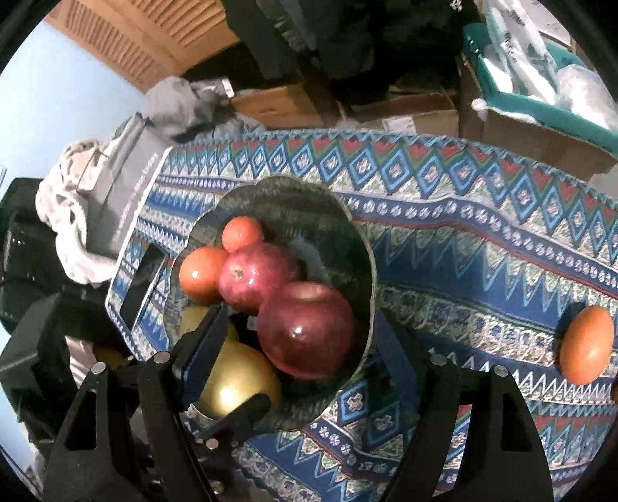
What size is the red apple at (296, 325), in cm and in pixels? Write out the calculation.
Actual size ≈ 6.6 cm
Edge pixels: (260, 309), (351, 350)
Apparent size = √((351 − 260)² + (350 − 309)²) = 100 px
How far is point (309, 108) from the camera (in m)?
0.648
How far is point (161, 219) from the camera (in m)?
0.385
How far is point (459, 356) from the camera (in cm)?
12.5
